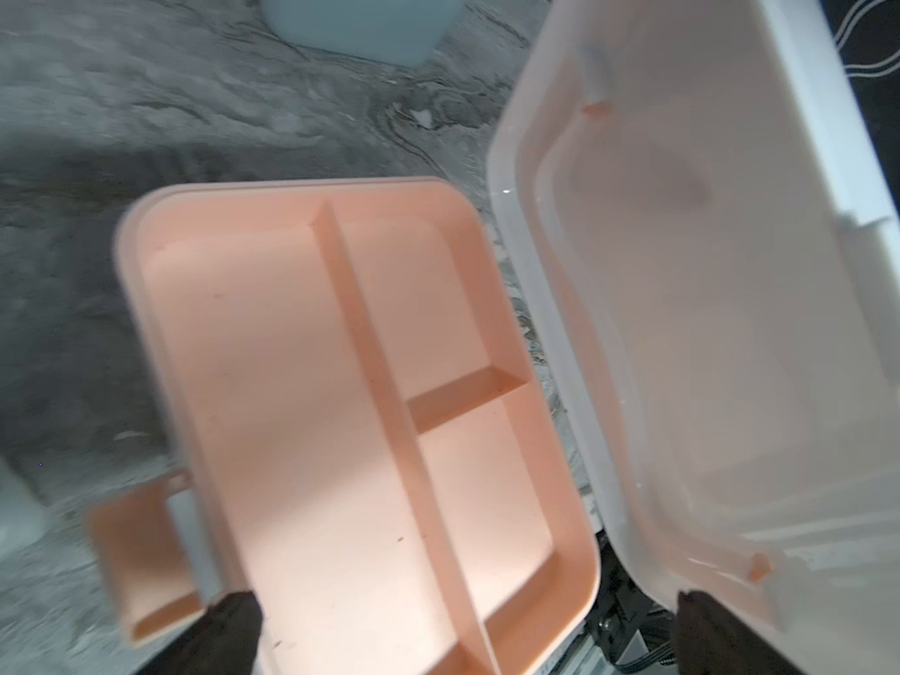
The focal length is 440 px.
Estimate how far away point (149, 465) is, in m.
0.234
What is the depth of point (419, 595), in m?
0.196
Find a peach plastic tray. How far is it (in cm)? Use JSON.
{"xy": [365, 430], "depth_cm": 19.6}
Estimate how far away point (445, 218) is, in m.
0.232
